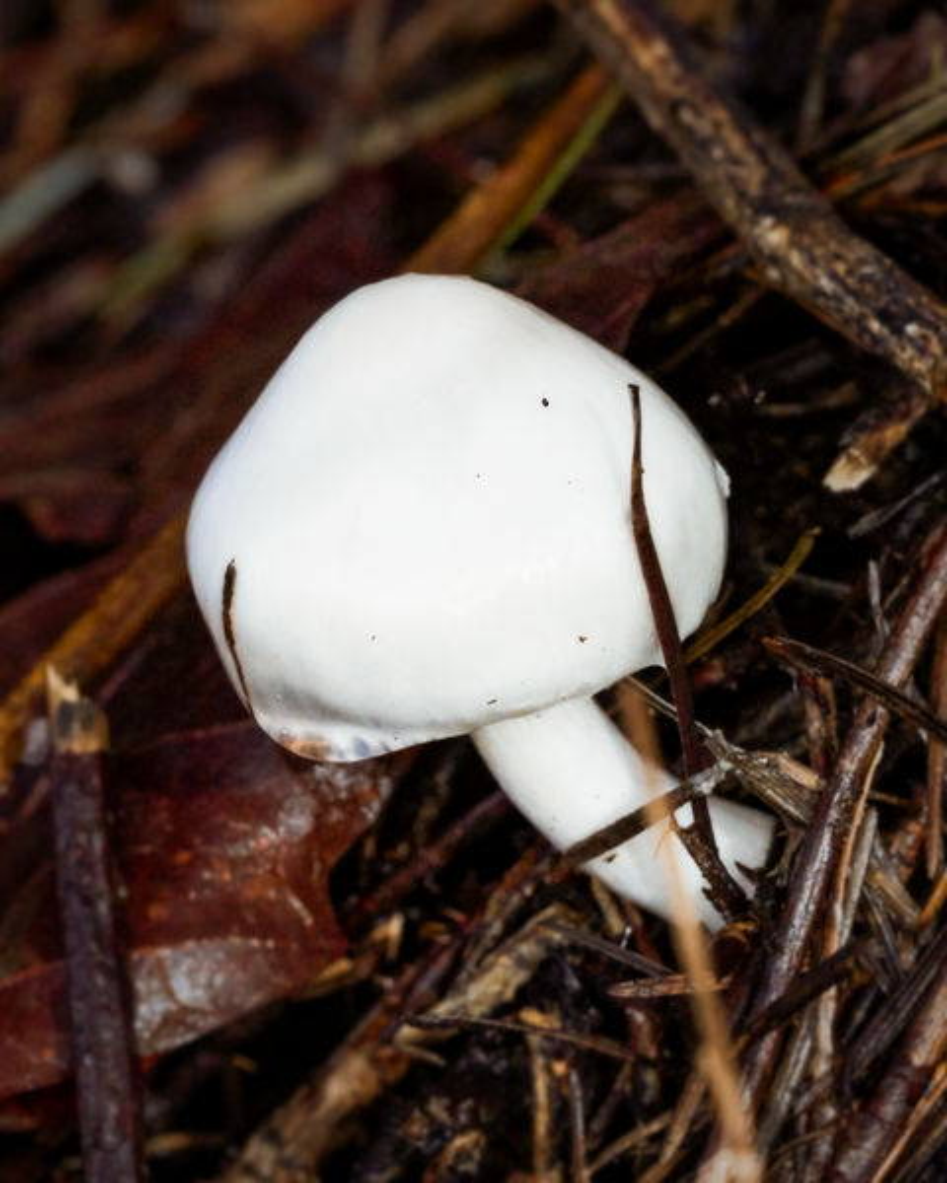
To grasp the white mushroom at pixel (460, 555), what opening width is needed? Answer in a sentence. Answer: To fit around the white mushroom at pixel (460, 555), the fingers should spread 3.5 centimeters.
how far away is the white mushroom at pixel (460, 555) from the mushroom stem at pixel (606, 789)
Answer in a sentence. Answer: The direct distance between the mushroom stem at pixel (606, 789) and the white mushroom at pixel (460, 555) works out to 2.6 centimeters.
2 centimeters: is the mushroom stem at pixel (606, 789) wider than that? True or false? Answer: False
